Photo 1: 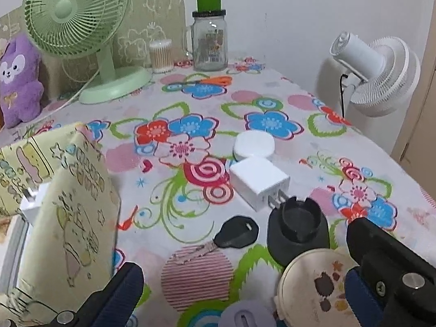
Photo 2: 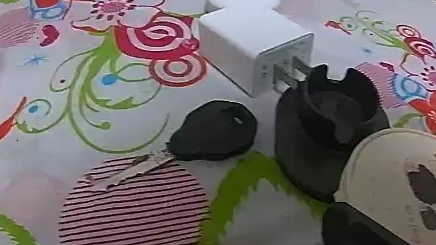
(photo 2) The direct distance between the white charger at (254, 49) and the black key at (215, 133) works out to 0.043 m.
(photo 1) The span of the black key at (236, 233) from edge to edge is 0.034 m.
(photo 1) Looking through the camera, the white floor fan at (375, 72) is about 0.597 m away.
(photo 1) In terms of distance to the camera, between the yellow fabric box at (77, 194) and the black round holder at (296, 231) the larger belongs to the black round holder.
